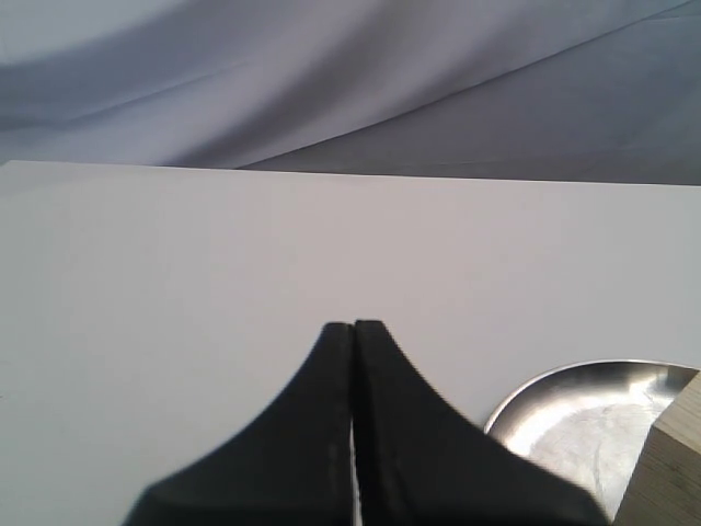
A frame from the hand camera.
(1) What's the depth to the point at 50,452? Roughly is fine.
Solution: 35 centimetres.
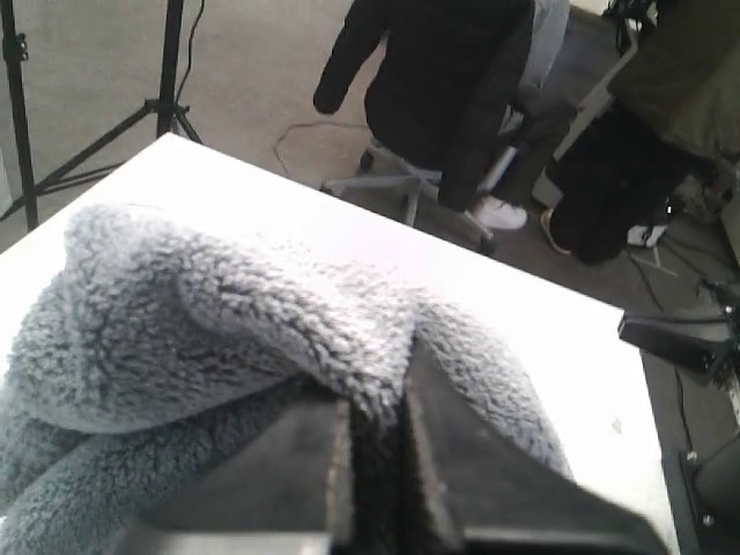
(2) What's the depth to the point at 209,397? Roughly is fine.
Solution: 11 centimetres.
